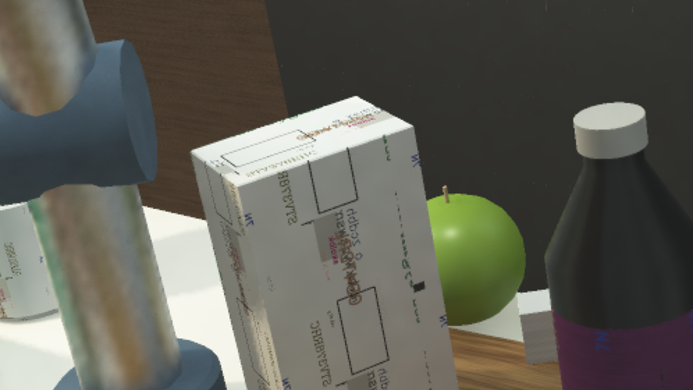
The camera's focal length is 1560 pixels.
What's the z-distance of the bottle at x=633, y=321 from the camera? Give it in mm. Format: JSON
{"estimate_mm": 645}
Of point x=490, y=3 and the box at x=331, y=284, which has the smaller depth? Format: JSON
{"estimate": "box at x=331, y=284"}
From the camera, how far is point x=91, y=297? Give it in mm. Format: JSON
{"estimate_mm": 825}
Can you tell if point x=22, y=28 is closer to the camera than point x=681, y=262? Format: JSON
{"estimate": false}
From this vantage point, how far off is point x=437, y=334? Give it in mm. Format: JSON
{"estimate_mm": 813}
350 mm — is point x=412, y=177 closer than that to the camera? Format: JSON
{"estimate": false}
